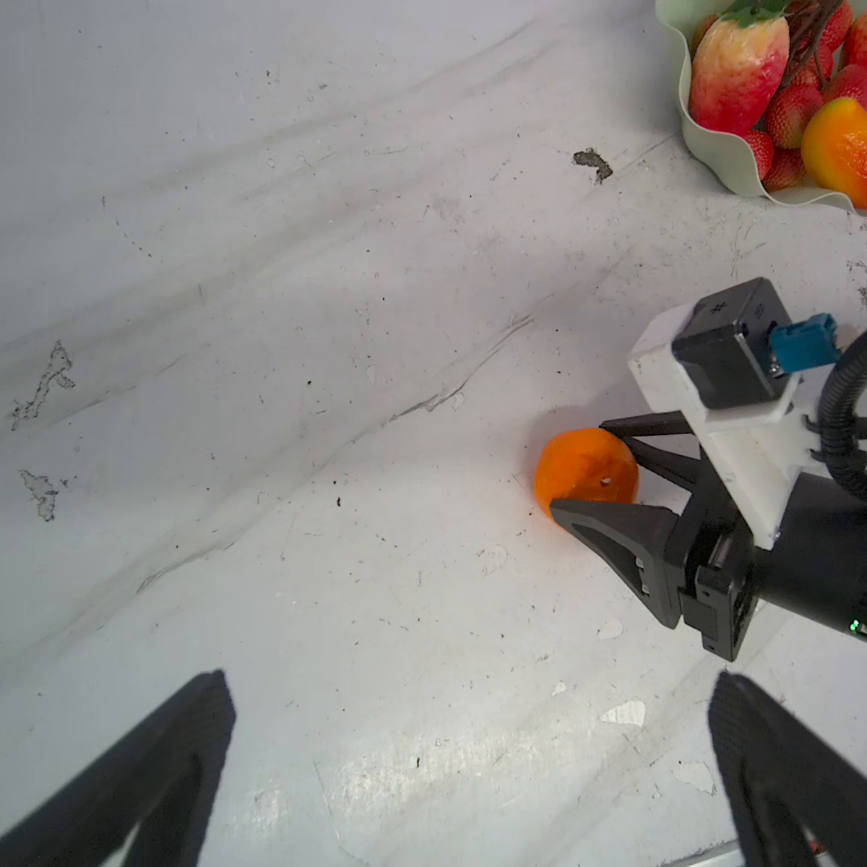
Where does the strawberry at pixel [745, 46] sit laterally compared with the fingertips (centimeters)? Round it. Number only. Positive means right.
17

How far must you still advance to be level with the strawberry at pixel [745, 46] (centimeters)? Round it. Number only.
31

